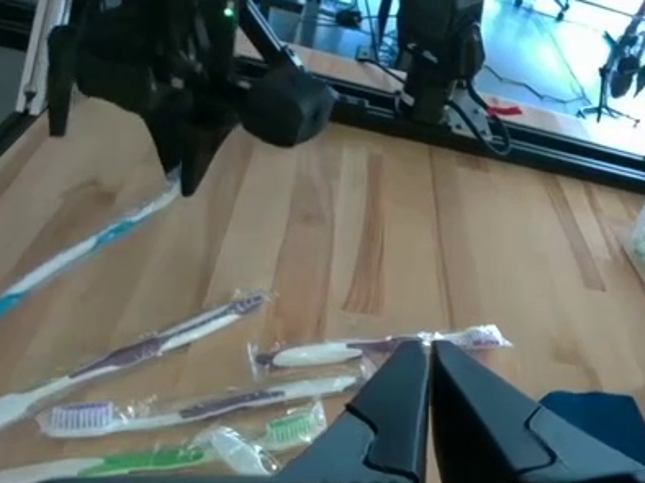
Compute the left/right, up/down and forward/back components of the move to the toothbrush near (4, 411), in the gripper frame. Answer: left by 21.0cm, down by 10.6cm, forward by 13.6cm
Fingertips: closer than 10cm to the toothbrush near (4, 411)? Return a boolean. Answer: false
